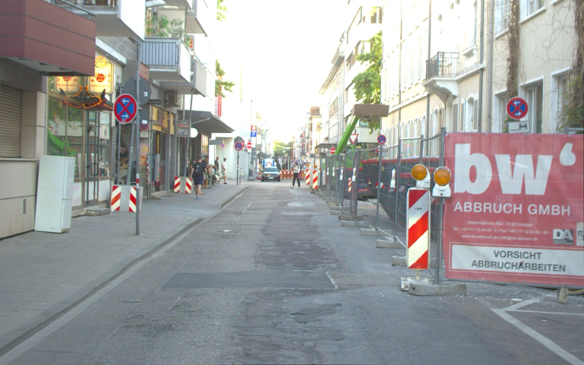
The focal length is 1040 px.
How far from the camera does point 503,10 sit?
34240mm

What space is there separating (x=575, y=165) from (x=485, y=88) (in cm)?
2463

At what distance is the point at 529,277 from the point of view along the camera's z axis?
1226 cm

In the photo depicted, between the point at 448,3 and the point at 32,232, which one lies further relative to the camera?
the point at 448,3

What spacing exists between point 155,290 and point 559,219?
200 inches

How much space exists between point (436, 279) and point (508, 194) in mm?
3018

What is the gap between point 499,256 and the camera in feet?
40.5

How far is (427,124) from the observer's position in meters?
51.1

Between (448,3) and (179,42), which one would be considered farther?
(448,3)

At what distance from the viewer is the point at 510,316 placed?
444 inches

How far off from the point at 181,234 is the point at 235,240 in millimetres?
1636

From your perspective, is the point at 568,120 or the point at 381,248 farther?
the point at 568,120

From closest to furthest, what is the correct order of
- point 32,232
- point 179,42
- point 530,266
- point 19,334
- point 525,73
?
point 19,334 → point 530,266 → point 32,232 → point 525,73 → point 179,42

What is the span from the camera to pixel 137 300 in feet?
40.4

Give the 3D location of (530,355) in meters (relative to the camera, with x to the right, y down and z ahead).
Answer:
(2.05, 1.49, 8.88)

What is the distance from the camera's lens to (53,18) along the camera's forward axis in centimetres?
1792

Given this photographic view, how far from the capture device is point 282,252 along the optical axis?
18.7 meters

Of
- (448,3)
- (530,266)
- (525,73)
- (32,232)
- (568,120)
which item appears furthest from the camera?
(448,3)

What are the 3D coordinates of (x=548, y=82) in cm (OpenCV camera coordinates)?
(694, -255, 2798)

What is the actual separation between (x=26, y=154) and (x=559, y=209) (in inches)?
448

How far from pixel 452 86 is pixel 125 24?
19.2 metres

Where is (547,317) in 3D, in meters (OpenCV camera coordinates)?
(2.83, 1.52, 11.46)

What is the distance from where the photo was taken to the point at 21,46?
675 inches
